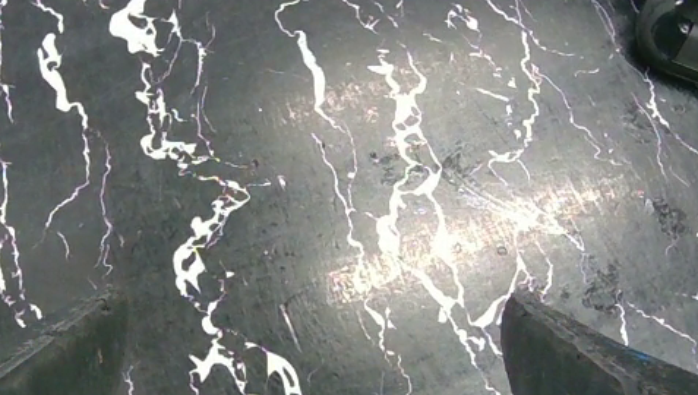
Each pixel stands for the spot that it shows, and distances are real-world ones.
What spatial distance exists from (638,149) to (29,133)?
13.18 inches

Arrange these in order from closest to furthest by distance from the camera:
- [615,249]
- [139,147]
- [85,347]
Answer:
1. [85,347]
2. [615,249]
3. [139,147]

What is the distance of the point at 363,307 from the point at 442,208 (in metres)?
0.066

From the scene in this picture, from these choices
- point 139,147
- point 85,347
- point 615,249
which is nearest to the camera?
point 85,347

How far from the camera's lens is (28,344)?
102 mm

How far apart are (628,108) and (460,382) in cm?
17.1

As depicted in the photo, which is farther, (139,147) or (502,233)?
(139,147)

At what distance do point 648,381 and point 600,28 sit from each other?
30.9 centimetres

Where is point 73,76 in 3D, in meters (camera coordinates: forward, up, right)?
(0.364, 0.070, -0.160)

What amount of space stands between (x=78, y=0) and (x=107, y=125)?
0.280 ft

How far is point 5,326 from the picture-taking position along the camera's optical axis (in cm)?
32.4

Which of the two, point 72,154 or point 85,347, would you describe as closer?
point 85,347

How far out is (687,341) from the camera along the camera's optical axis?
0.310m

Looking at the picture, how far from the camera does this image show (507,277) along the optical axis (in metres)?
0.322

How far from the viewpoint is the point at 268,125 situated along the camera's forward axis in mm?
350

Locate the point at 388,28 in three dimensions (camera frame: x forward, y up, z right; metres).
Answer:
(0.365, 0.095, 0.022)

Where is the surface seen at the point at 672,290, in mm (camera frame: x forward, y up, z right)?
(317, -46, 160)

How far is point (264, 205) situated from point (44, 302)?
12.8 cm

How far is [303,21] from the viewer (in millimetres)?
368

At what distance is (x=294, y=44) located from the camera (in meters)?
0.364

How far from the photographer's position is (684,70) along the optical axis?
338 mm

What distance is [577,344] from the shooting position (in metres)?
0.108

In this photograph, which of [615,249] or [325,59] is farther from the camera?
[325,59]
